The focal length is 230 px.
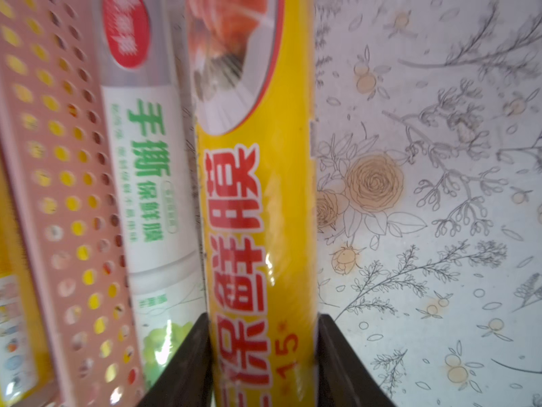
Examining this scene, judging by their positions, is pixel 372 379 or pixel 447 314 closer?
pixel 372 379

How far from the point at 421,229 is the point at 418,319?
0.202 feet

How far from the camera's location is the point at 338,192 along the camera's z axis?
171 mm

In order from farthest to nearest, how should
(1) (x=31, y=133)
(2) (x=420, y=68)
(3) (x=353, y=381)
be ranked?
1. (2) (x=420, y=68)
2. (1) (x=31, y=133)
3. (3) (x=353, y=381)

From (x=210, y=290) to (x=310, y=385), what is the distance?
4.7 centimetres

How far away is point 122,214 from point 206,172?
96 millimetres

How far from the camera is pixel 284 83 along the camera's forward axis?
0.071m

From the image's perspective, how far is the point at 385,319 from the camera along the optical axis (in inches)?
6.87

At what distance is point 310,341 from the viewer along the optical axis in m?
0.084

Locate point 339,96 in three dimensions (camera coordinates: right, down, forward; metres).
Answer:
(0.049, -0.072, 0.166)

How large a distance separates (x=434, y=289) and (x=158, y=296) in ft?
0.618

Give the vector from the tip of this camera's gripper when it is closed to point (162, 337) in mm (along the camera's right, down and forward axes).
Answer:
(-65, 29, 46)

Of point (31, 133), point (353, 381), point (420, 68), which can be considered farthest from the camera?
point (420, 68)

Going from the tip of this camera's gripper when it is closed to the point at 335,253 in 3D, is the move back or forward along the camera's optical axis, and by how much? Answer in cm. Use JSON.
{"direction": "forward", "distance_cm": 7.9}

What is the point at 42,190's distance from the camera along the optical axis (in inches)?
4.59

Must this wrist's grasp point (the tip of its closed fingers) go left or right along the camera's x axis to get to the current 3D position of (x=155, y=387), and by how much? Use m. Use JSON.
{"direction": "left", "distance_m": 0.027}

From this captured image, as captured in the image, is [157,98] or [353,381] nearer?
[353,381]

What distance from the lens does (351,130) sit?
0.548 ft

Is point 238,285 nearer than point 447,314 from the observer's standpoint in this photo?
Yes

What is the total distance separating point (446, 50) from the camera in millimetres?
157

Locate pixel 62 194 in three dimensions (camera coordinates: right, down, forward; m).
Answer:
(-0.122, -0.005, 0.127)

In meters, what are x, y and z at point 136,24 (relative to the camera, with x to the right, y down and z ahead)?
(-0.082, -0.102, 0.134)

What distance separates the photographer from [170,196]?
14.3 centimetres

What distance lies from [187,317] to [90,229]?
82 mm

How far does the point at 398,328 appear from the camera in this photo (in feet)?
0.570

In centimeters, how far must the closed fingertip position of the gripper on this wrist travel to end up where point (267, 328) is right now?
2.2

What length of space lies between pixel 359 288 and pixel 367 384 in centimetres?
12.1
